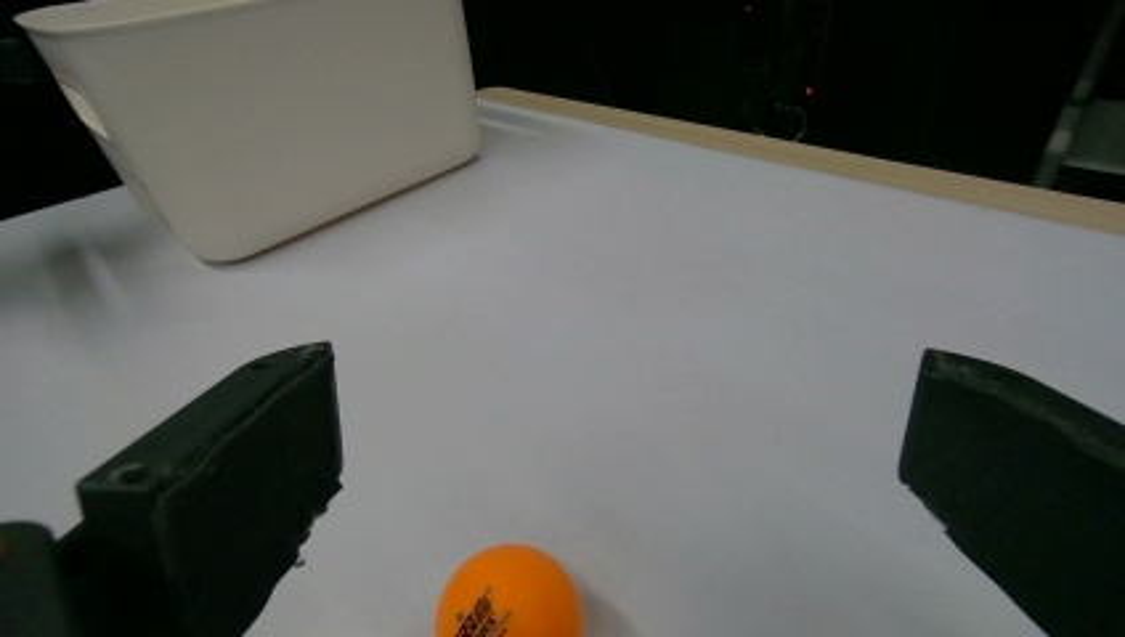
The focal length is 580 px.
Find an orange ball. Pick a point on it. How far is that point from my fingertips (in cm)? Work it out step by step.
Where the fingertips would meet: pixel (607, 351), depth ~ 11.2 cm
Orange ball: pixel (510, 595), depth ~ 14.8 cm
Ahead = object depth - fingertip depth = 14.8 - 11.2 = 3.6 cm
Right of the fingertips ~ -2.2 cm
Down from the fingertips ~ 6.5 cm
Total distance = sqrt(ahead**2 + right**2 + down**2) = sqrt(3.6**2 + (-2.2)**2 + 6.5**2) = 7.7 cm
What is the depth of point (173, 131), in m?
0.327
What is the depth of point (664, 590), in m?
0.181
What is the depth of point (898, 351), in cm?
25.7
